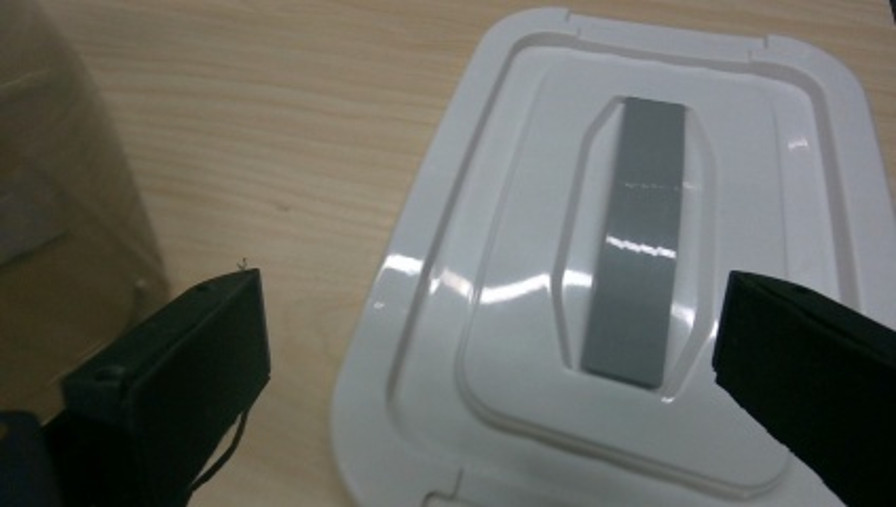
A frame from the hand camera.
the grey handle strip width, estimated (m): 0.025
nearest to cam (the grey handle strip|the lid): grey handle strip
